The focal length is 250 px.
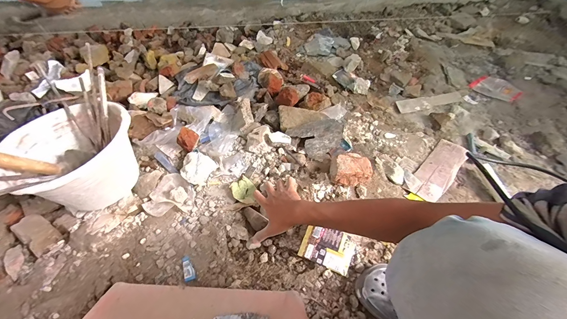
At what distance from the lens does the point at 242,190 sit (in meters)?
0.67

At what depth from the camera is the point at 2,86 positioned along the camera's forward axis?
0.85 metres

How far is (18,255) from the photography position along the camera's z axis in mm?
567

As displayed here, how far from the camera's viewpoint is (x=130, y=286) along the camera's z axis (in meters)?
0.51

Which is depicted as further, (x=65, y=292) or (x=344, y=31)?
(x=344, y=31)

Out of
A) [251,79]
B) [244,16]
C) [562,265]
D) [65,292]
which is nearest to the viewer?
[562,265]

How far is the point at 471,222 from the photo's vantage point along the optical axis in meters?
0.18

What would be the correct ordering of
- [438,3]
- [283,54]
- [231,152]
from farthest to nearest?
1. [438,3]
2. [283,54]
3. [231,152]

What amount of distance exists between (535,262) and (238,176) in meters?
0.61

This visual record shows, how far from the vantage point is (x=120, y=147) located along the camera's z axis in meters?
0.58

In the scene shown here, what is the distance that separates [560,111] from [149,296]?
1436 mm

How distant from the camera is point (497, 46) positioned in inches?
45.67

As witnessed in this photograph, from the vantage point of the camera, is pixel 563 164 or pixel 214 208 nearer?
pixel 214 208

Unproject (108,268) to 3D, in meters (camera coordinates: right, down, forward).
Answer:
(-0.377, 0.234, 0.549)

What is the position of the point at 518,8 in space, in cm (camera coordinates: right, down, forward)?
(124.7, -80.1, 133.6)

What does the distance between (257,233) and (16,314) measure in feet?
1.62

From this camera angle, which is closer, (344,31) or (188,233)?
(188,233)

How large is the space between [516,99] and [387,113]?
533 millimetres

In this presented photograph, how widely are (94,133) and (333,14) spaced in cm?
108.4

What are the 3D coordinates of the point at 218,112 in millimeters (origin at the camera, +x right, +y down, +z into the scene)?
(-202, -147, 798)

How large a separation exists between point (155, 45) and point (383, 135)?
3.047 ft

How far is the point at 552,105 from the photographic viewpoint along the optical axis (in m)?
0.95

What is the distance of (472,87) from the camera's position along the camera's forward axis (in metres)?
0.97
